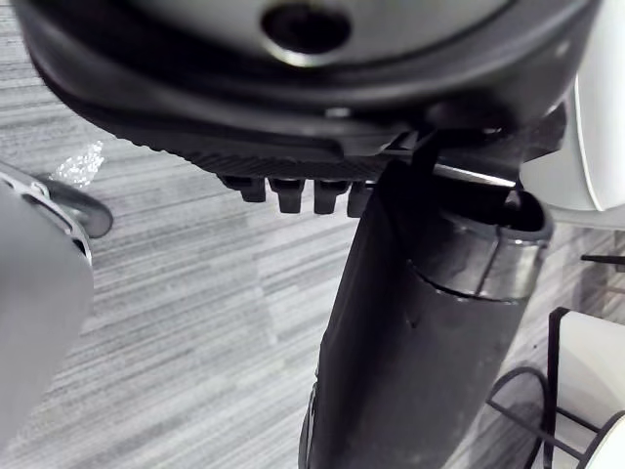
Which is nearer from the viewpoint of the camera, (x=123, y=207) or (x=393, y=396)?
(x=393, y=396)

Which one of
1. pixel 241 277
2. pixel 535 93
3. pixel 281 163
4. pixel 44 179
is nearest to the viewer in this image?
pixel 535 93

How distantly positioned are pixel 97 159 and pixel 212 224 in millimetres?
216

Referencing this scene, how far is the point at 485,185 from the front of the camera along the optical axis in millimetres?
52

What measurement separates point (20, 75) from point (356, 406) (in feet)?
2.255

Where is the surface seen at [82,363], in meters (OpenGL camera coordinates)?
(-0.456, -0.213, -0.549)

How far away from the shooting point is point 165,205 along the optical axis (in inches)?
22.06

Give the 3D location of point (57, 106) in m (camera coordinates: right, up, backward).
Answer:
(-0.437, 0.235, -0.472)

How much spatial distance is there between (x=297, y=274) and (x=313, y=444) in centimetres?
64.2

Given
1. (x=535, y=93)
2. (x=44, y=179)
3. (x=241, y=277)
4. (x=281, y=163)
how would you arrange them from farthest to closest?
(x=241, y=277) > (x=44, y=179) > (x=281, y=163) > (x=535, y=93)

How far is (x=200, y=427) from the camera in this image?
679mm

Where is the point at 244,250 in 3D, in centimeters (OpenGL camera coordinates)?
(-17.7, 0.0, -64.4)

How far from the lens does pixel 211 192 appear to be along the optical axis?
59.1 cm

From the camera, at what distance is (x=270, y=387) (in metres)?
0.743

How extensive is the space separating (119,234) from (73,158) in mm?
141

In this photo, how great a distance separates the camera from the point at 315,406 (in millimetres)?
75

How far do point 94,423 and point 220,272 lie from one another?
380 mm

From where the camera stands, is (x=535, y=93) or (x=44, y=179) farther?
(x=44, y=179)

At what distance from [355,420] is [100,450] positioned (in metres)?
0.795

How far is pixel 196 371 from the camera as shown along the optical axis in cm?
65.0

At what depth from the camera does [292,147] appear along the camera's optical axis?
56 millimetres

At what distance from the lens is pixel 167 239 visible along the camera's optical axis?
0.574 metres

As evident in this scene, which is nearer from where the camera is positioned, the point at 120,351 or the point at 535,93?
the point at 535,93
